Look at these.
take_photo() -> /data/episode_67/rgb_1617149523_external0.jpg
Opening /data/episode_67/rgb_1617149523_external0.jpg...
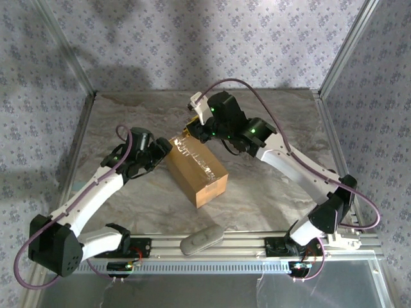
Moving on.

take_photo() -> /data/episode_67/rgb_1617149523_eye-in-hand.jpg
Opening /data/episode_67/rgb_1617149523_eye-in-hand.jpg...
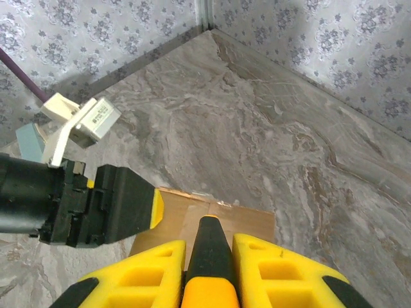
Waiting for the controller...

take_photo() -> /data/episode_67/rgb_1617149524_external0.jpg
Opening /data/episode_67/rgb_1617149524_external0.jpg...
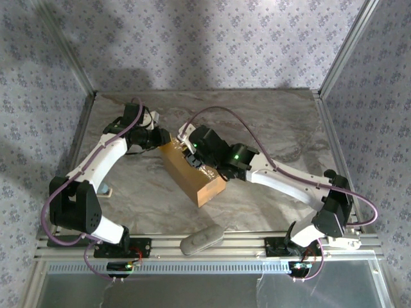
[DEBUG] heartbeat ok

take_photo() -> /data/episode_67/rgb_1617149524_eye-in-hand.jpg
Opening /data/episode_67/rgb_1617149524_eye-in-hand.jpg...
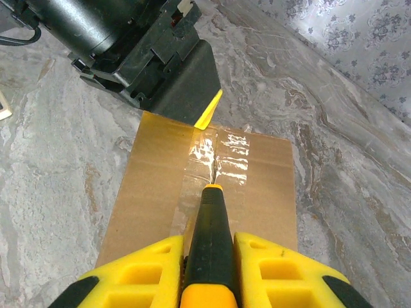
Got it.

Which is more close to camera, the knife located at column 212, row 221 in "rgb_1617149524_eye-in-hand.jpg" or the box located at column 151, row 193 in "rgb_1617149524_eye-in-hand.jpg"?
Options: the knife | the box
the knife
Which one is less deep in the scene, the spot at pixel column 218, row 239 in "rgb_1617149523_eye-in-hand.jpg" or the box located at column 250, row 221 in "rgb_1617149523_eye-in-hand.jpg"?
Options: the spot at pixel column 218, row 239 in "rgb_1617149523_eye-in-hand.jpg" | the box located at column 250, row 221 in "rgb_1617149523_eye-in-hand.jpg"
the spot at pixel column 218, row 239 in "rgb_1617149523_eye-in-hand.jpg"
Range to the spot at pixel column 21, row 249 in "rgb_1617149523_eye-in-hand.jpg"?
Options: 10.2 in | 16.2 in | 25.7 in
16.2 in
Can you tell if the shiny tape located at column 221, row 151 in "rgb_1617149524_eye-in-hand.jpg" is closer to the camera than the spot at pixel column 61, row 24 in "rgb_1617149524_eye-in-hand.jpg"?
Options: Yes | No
No
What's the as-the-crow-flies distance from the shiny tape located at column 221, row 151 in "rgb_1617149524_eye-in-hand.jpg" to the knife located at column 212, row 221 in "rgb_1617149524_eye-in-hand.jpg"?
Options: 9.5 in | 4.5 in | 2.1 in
4.5 in
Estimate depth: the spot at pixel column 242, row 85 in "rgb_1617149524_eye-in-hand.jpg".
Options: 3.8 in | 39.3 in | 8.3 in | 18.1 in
18.1 in
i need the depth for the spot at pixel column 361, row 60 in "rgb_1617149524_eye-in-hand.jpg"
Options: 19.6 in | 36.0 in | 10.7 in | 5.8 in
19.6 in
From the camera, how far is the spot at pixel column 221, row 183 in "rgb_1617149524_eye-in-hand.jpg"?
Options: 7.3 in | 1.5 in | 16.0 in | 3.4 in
7.3 in
